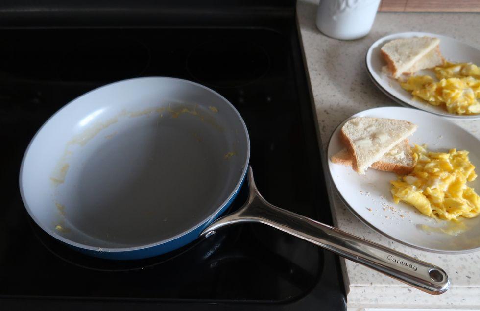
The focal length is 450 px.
| the frying pan length | 49.1 centimetres |
| the toast slice near column 387, row 161 depth value | 47.7 centimetres |
